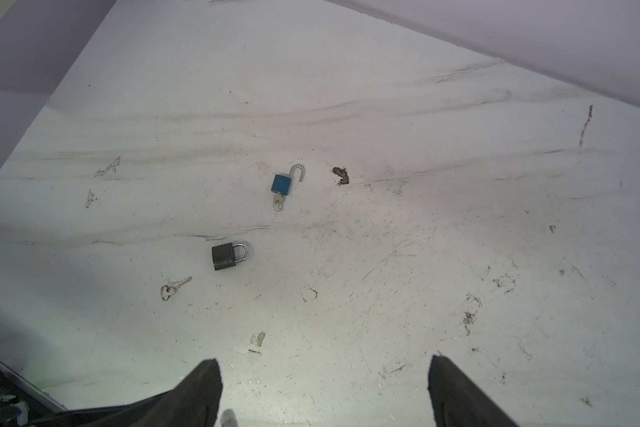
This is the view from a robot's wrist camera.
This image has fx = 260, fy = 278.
### left or right of the jaws: the small blue padlock near column 282, row 185
The side of the gripper that the small blue padlock near column 282, row 185 is on is the left.

### How far do the fingertips need to slide left or right to match up with the brown chip near column 342, row 175?
Laterally, the brown chip near column 342, row 175 lies away from the gripper tips by 0.035 metres to the right.

### Am I, at my fingertips, closer than 0.15 metres to the loose key near column 173, row 289?
no

### What's the horizontal offset of the shut dark grey padlock near column 224, row 257 from the tool tip in this view?
The lateral move that lines the hand up with the shut dark grey padlock near column 224, row 257 is 0.134 metres to the left.

